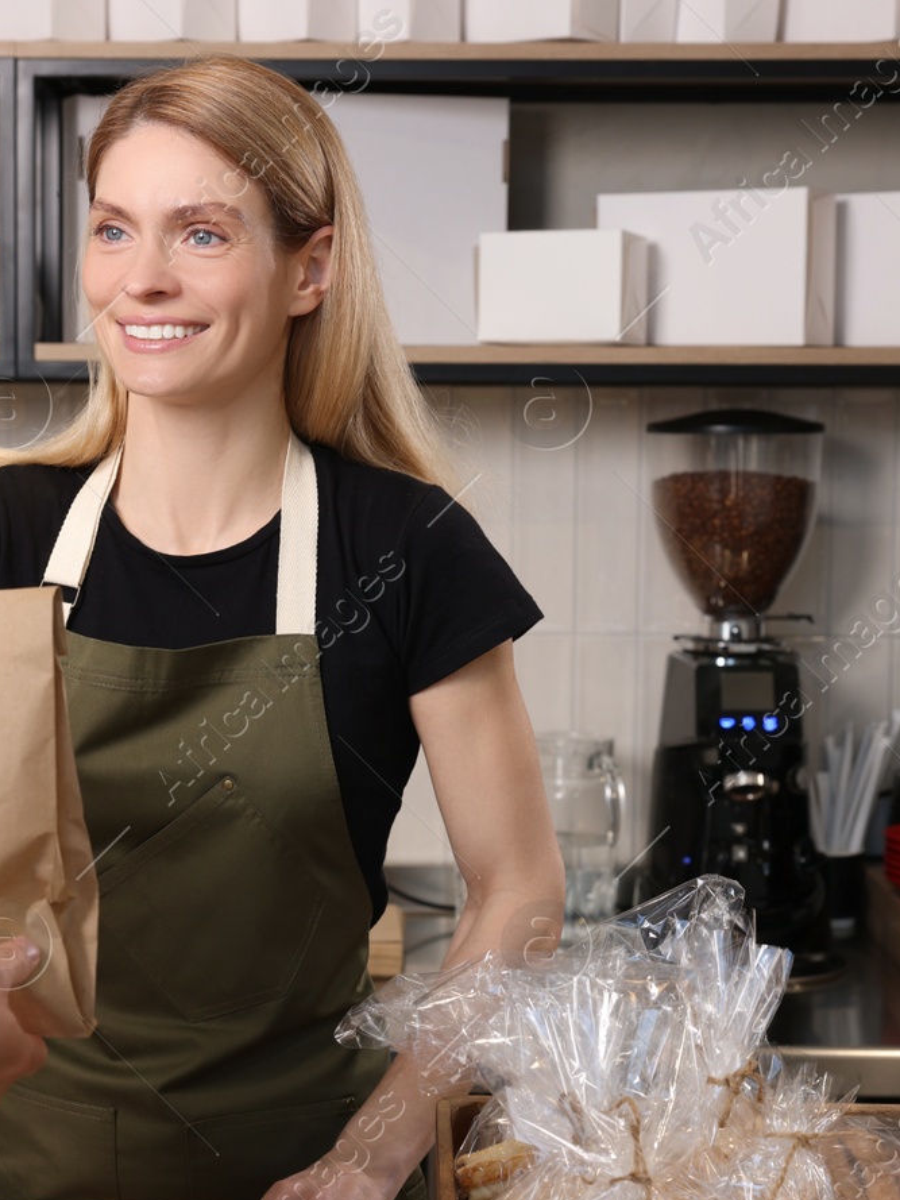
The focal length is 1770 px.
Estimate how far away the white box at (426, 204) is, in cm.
238.3
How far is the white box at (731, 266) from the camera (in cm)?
233.0
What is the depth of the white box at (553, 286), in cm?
232.2
